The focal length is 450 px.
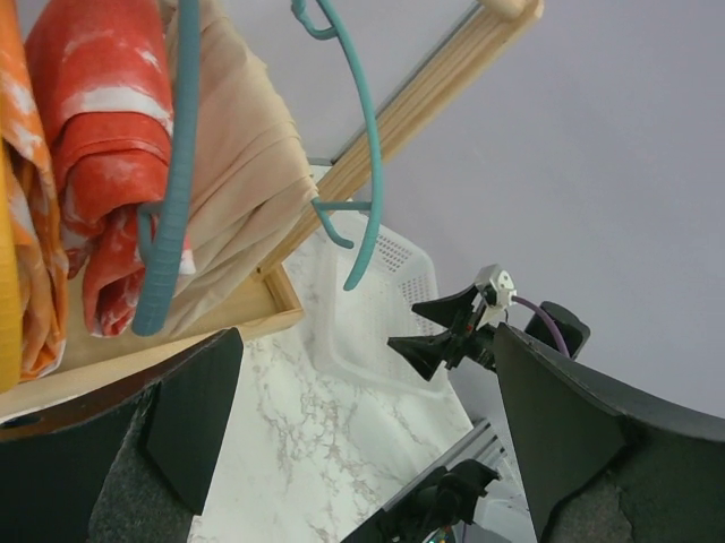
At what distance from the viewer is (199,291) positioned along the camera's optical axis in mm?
481

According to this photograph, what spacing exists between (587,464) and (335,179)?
0.567 meters

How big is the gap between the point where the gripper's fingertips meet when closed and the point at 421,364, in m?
0.490

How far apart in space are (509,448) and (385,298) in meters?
0.435

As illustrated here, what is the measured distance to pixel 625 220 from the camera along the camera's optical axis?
776 millimetres

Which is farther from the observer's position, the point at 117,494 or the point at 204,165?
the point at 204,165

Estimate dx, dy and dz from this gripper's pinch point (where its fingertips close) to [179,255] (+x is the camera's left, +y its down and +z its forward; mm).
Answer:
(89, -27, 62)

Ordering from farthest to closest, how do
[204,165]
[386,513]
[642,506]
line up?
[386,513] > [204,165] > [642,506]

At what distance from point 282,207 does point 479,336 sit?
0.342m

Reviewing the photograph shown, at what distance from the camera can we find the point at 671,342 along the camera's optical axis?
75.9 cm

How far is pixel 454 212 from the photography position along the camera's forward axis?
98.7 cm

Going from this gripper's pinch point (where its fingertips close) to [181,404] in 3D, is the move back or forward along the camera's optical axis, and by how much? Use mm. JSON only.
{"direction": "back", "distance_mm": 46}

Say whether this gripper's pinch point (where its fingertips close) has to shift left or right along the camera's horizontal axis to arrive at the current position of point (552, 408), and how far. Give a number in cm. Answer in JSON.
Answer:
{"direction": "right", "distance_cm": 4.3}

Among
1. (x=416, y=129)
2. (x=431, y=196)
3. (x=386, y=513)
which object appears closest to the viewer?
(x=416, y=129)

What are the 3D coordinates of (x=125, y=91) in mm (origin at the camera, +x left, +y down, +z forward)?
(148, -110, 266)

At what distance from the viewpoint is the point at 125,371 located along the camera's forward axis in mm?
531

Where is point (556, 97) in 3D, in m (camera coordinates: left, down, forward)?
(-0.349, -0.327, 0.820)

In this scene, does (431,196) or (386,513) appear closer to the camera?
(386,513)

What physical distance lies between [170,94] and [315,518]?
23.05 inches

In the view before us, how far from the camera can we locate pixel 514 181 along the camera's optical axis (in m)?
0.893

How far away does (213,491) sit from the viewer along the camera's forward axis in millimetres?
569

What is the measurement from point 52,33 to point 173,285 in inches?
8.14

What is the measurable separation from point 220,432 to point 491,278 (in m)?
0.472

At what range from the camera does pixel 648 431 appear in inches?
2.71

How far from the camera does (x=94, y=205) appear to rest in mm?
256

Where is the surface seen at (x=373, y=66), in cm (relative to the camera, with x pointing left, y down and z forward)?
(-0.9, -42.4, 90.5)

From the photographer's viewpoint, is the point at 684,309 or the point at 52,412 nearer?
the point at 52,412
